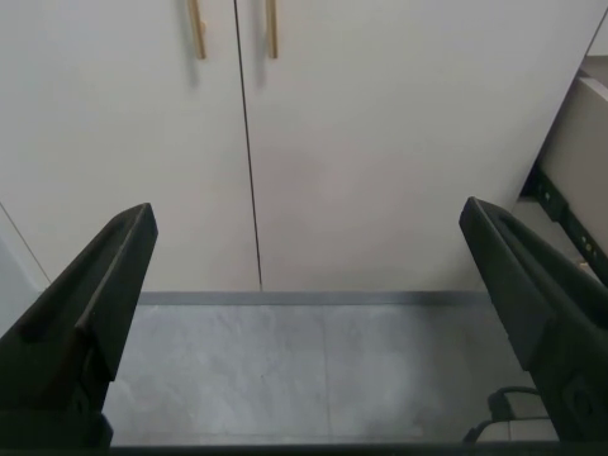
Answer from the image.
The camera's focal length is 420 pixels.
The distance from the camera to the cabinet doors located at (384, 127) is 0.557 meters.
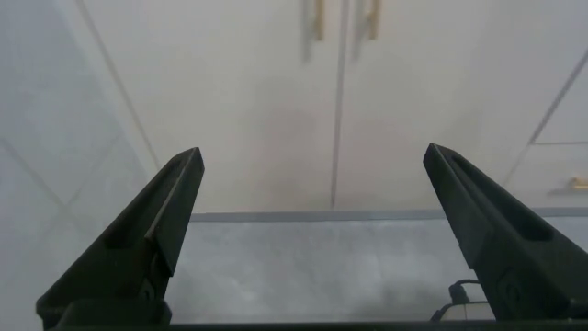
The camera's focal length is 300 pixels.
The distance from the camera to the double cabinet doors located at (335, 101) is 0.564 meters.
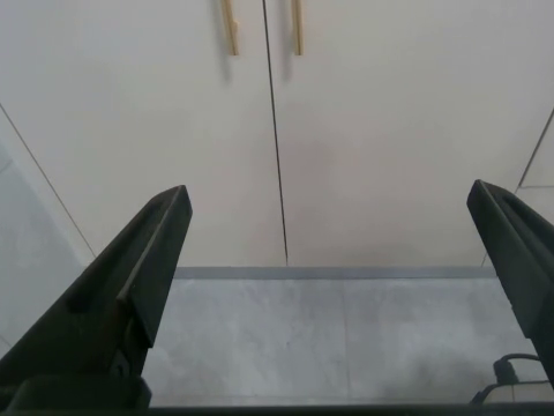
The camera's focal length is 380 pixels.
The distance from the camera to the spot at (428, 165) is 0.596 meters.
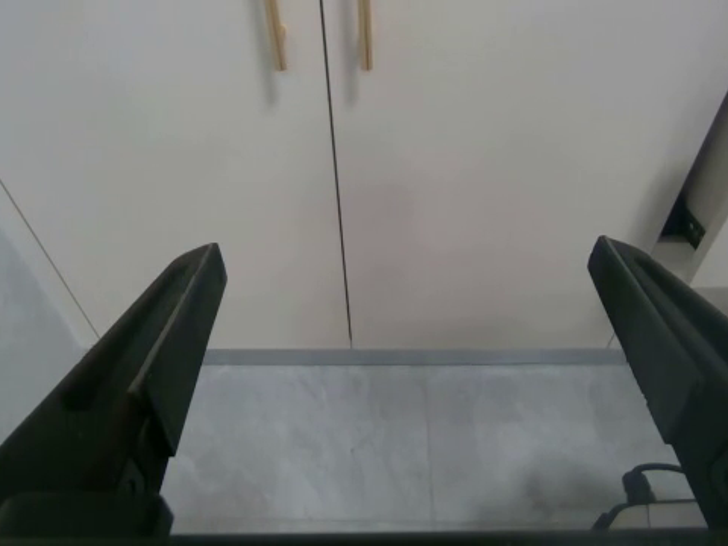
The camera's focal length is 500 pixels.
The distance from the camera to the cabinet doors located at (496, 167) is 0.559 meters.
